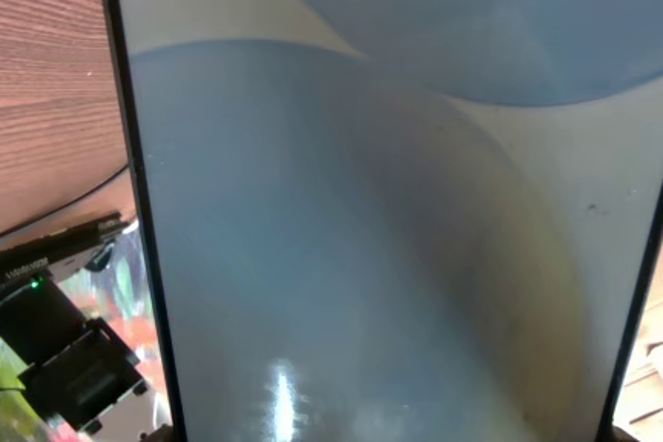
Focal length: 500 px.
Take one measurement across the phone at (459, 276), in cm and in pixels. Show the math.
Physical size ≈ 7.7 cm
Opposite edges: (149, 276), (649, 276)
Size in pixels = 649 − 149 = 500 px
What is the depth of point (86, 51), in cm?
26.9
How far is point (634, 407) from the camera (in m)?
0.960
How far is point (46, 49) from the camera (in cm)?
24.5
